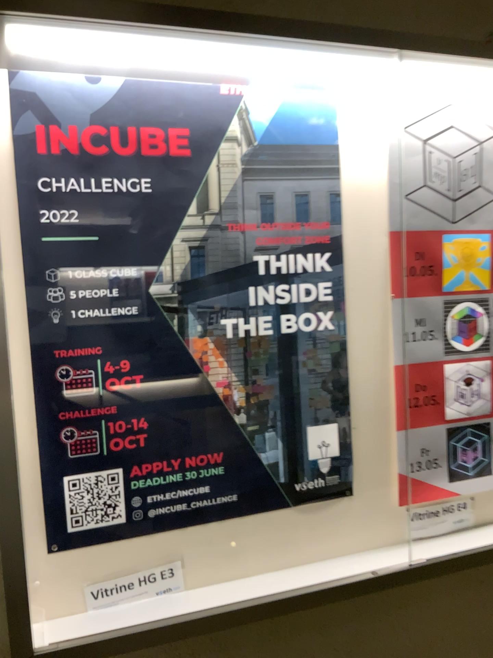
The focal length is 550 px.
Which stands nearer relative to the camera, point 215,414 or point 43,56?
point 43,56

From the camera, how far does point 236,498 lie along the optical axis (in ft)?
4.89

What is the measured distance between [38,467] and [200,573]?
0.52 metres

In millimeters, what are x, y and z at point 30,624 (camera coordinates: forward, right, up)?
(1293, -503, -710)

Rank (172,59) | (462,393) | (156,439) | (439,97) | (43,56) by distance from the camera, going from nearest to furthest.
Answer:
1. (43,56)
2. (172,59)
3. (156,439)
4. (439,97)
5. (462,393)

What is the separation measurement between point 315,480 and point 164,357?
56cm

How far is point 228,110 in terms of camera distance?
141 cm

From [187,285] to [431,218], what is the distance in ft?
2.51

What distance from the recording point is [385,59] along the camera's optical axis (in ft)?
4.63

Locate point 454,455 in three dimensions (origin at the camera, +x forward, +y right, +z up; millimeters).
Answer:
(1698, 644, -410)

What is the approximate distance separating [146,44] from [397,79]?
0.66 metres

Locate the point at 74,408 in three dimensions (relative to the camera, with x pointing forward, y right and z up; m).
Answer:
(1.34, -0.42, -0.21)

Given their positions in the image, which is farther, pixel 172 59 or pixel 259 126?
pixel 259 126

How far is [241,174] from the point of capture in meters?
1.44

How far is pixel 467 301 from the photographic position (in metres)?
1.68

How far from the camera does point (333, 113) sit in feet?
4.99

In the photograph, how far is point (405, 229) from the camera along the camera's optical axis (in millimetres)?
1610

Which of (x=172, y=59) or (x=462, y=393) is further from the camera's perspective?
(x=462, y=393)

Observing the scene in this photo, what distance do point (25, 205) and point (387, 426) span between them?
115 centimetres

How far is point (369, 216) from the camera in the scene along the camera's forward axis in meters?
1.57

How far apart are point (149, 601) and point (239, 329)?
2.41 ft

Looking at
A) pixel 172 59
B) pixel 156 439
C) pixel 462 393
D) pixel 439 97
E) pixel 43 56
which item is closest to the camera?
pixel 43 56

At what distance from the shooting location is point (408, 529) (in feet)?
5.50
